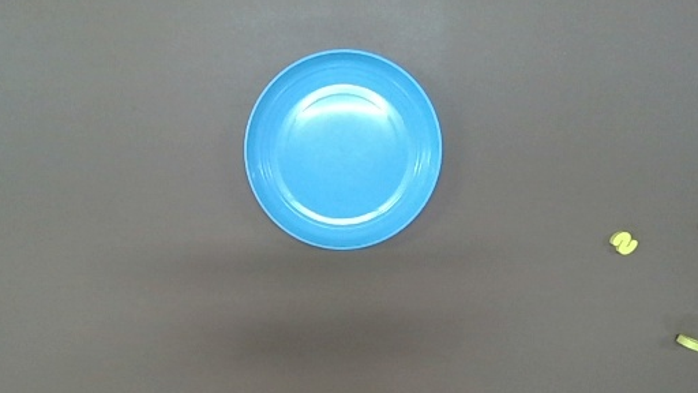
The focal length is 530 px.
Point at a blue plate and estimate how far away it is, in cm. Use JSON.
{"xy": [342, 142], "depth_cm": 54.4}
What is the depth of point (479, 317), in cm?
58.4
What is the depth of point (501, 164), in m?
0.546
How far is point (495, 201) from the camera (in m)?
0.555
